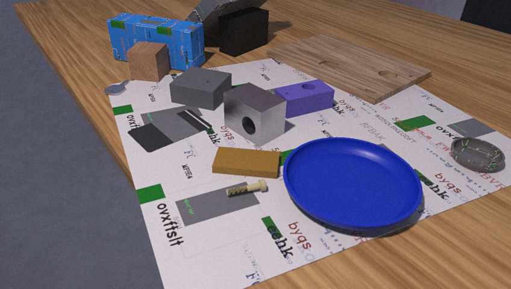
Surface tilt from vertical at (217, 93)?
around 1 degree
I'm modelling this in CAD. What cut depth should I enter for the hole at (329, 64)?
around 0.4 cm
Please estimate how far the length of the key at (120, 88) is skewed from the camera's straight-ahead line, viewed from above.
around 19 degrees
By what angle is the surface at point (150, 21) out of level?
around 0 degrees
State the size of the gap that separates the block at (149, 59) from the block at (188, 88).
around 4.7 cm
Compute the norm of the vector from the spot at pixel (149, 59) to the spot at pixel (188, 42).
around 6.4 cm
